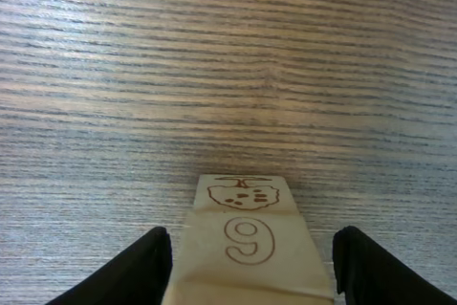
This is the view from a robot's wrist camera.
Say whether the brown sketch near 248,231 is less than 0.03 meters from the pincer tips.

Yes.

